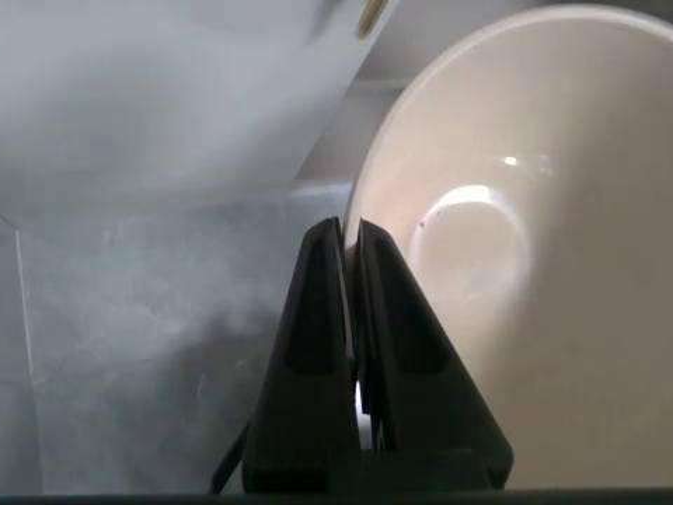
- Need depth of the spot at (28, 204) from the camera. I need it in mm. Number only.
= 548
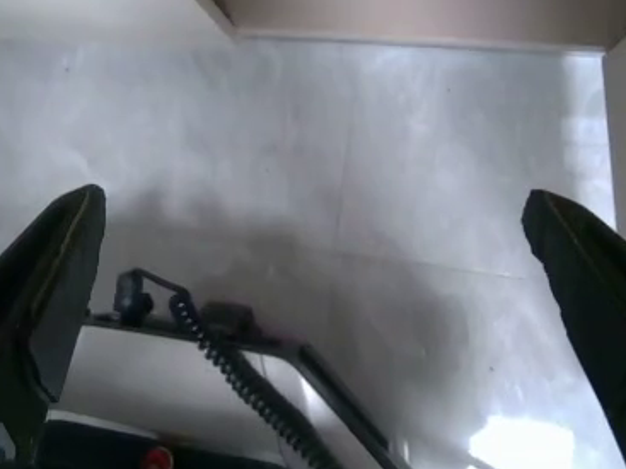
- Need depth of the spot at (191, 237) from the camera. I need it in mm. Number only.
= 756
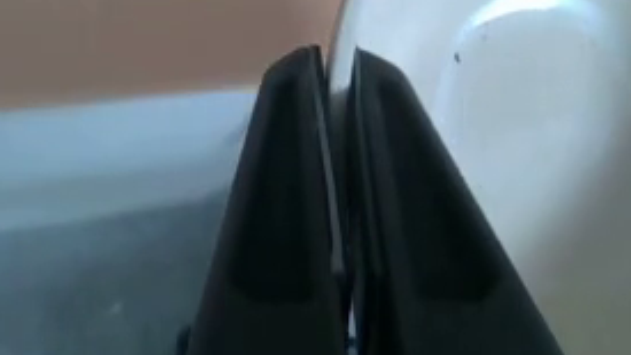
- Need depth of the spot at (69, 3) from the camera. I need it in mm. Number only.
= 255
